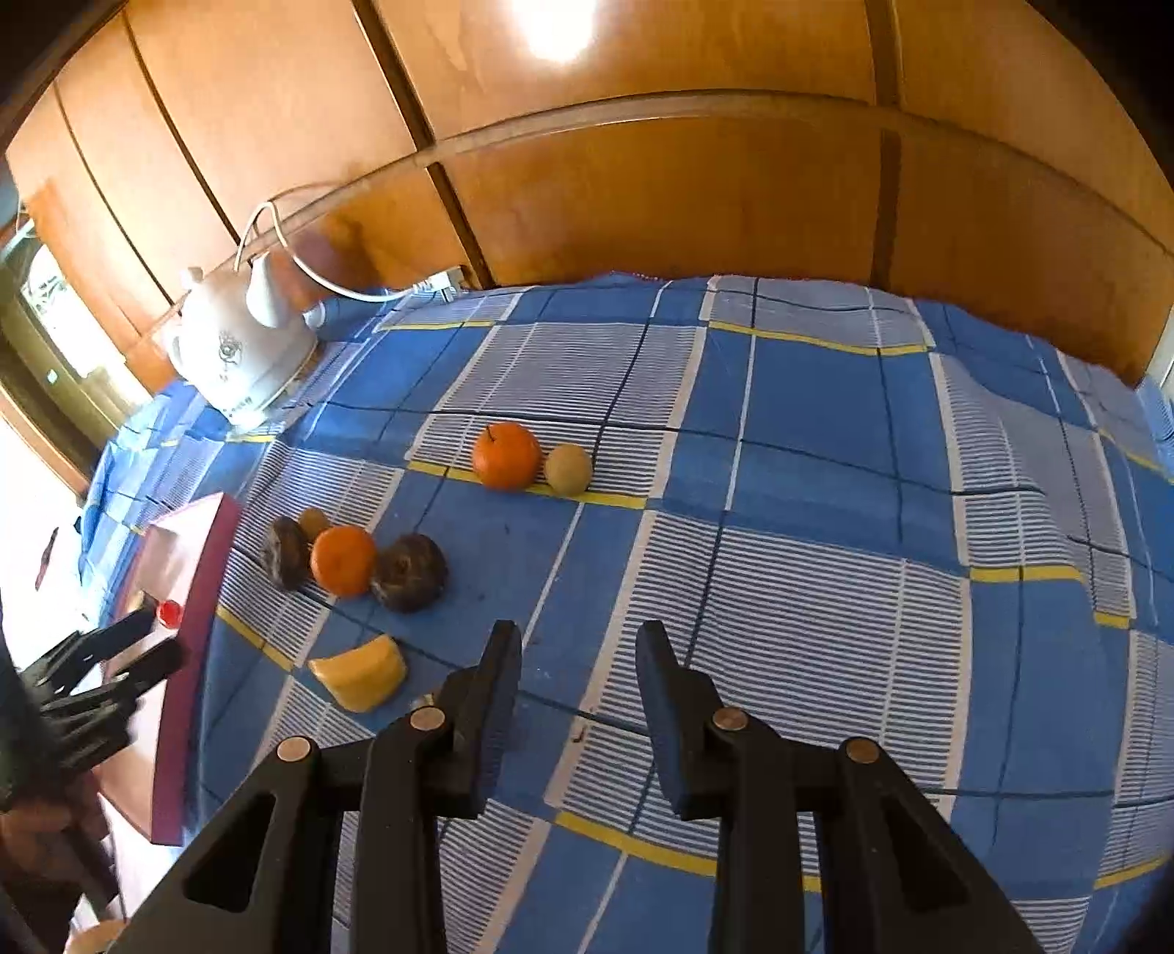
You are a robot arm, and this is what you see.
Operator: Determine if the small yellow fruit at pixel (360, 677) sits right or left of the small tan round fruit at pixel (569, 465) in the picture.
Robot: left
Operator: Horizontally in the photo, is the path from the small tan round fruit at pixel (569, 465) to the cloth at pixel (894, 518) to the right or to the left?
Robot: right
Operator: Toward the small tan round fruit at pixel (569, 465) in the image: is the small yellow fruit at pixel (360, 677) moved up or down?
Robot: up
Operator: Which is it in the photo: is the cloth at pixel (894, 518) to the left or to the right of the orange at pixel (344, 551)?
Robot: right
